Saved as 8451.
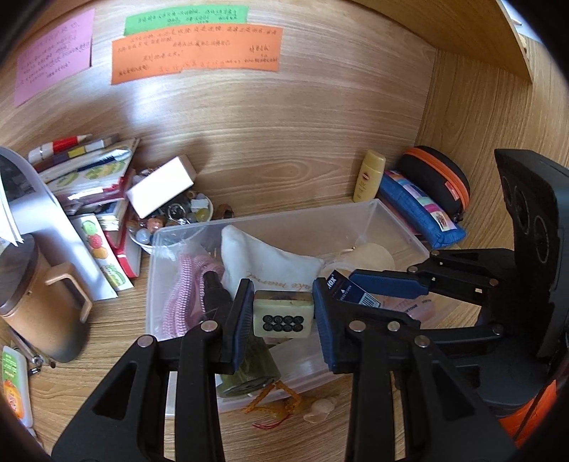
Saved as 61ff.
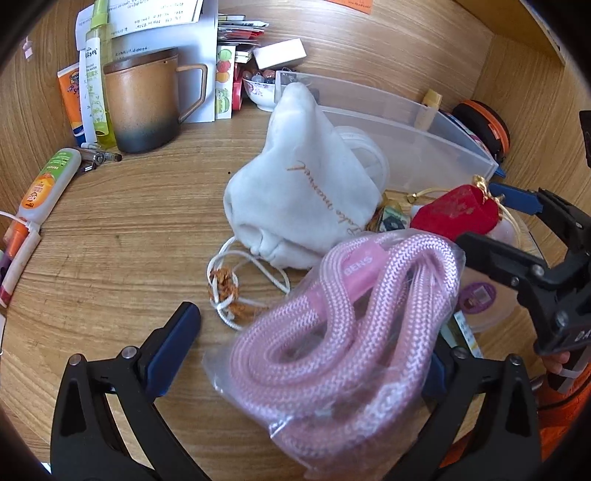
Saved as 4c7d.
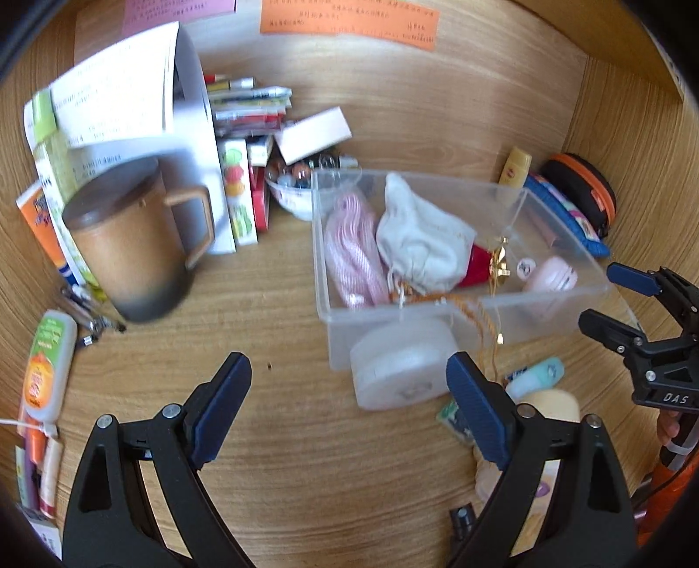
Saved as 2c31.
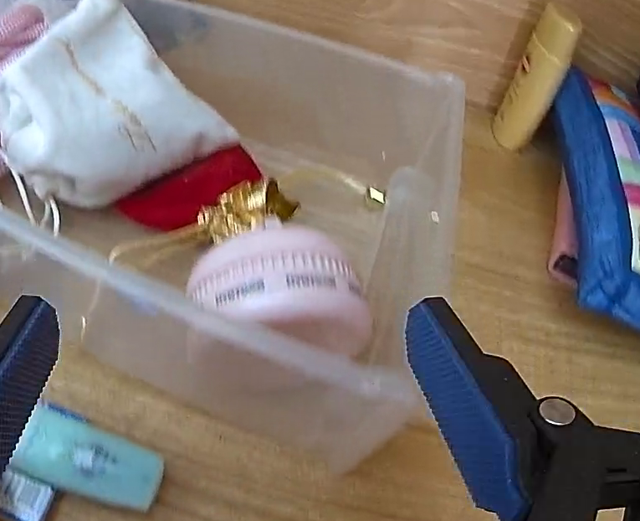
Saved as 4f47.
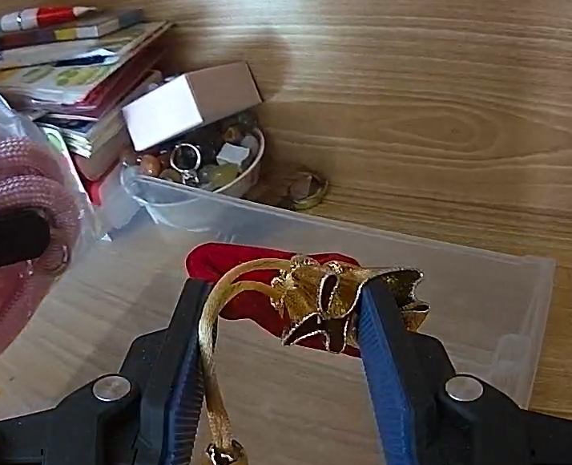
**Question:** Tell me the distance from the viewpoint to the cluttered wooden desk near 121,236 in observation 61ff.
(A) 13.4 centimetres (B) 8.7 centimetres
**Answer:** A

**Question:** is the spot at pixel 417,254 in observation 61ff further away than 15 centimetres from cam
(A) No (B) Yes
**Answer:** A

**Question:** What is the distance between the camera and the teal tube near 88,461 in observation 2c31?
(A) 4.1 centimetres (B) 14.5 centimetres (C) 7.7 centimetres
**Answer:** B

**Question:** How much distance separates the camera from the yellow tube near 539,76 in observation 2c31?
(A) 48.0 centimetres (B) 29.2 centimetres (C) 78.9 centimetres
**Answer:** B

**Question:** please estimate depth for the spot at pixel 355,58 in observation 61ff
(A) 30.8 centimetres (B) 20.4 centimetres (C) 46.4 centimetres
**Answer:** A

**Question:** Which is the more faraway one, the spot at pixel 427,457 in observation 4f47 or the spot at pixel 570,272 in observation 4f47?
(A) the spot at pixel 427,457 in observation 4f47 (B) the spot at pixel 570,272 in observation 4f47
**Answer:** B

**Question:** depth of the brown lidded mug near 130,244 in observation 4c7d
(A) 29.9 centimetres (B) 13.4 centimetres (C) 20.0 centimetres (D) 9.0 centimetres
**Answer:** B

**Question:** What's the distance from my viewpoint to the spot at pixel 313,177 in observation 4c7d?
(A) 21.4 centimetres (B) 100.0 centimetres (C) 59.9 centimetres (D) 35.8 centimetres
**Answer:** A

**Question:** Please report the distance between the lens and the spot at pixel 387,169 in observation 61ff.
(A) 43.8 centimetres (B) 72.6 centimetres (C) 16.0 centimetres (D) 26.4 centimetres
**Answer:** C

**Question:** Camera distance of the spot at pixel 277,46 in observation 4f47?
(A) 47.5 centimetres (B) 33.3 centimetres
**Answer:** B

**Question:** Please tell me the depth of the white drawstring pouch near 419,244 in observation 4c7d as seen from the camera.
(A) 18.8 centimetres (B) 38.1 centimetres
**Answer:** A

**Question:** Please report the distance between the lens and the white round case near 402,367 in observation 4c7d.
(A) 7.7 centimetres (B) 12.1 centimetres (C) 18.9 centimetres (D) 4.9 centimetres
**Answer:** B

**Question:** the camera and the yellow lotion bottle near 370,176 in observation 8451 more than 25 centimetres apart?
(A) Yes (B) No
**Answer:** A

